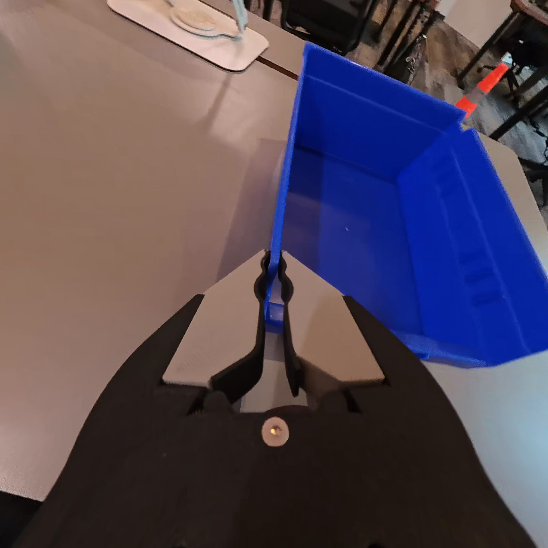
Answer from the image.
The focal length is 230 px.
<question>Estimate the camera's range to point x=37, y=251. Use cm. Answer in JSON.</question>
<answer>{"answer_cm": 18.3}</answer>
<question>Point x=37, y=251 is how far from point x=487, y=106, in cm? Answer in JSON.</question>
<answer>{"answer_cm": 471.8}</answer>
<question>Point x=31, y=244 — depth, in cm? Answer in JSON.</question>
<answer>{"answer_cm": 18.4}</answer>
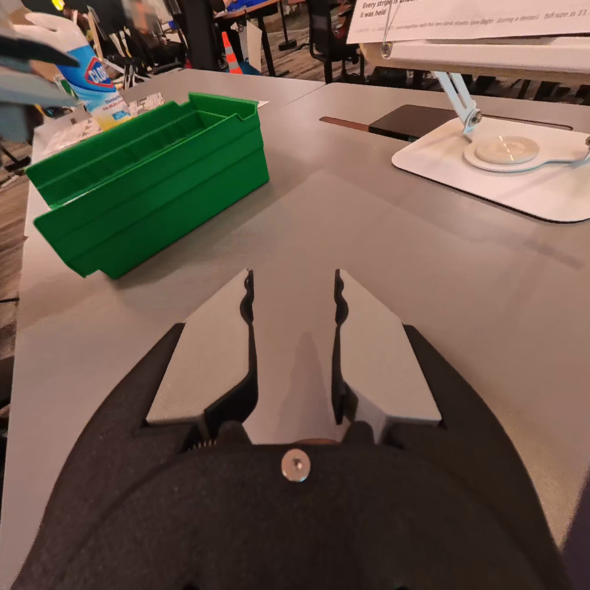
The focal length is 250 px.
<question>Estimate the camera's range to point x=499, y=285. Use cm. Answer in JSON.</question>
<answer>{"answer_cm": 20.8}</answer>
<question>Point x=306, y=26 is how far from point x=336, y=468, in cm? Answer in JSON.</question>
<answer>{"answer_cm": 727.7}</answer>
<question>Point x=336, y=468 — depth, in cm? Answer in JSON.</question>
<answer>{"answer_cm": 4.9}</answer>
